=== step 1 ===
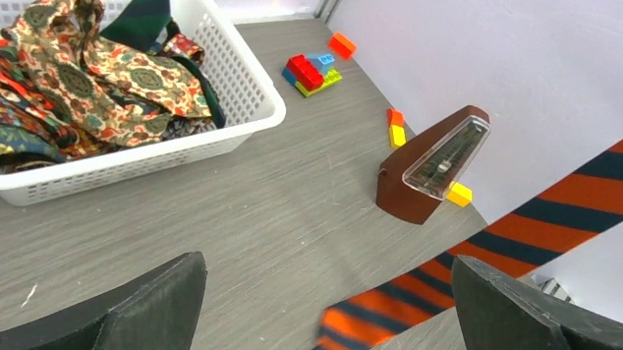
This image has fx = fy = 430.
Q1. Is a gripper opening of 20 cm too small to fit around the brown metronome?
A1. no

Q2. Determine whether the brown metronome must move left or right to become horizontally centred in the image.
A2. left

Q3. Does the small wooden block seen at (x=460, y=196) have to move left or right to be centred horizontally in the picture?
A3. left

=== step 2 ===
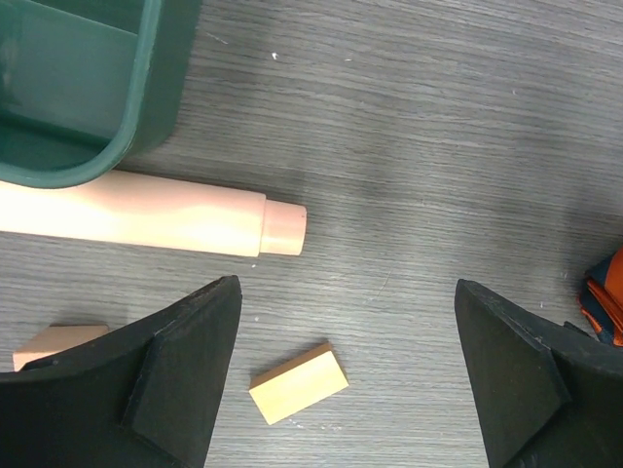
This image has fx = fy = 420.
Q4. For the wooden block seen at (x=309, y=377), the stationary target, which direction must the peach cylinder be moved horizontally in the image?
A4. right

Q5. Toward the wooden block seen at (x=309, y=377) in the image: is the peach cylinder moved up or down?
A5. down

